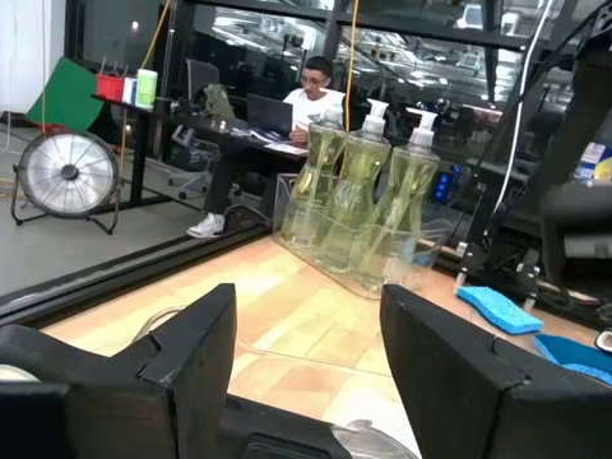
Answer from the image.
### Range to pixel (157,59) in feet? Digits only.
11.7

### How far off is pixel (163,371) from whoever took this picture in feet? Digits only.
0.2

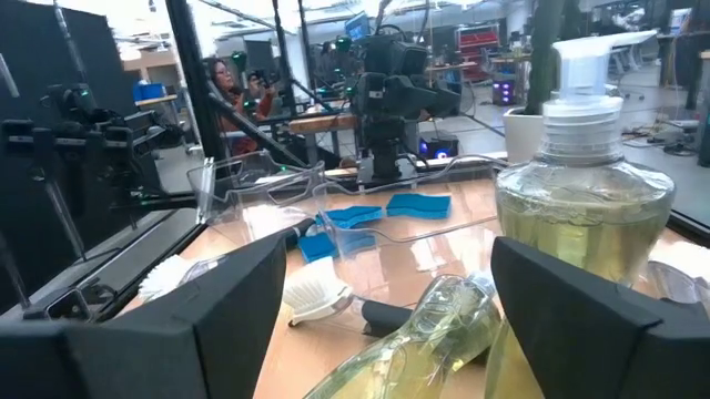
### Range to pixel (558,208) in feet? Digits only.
0.4

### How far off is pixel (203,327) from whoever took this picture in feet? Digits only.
0.2

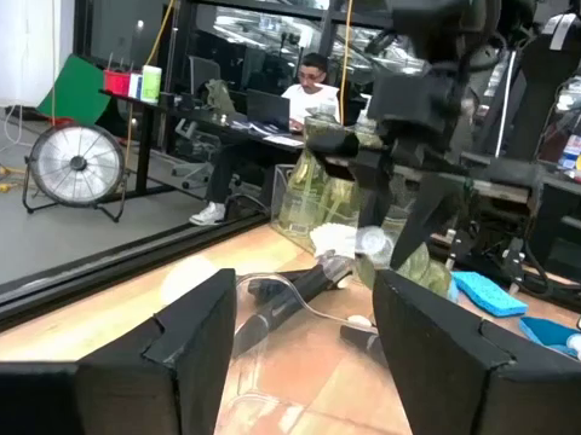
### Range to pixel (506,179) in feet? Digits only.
1.0

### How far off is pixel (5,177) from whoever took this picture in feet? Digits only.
9.9

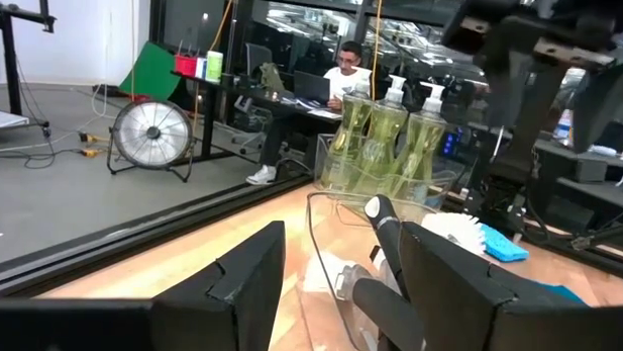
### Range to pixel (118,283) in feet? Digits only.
1.1

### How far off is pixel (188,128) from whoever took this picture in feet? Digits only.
8.4

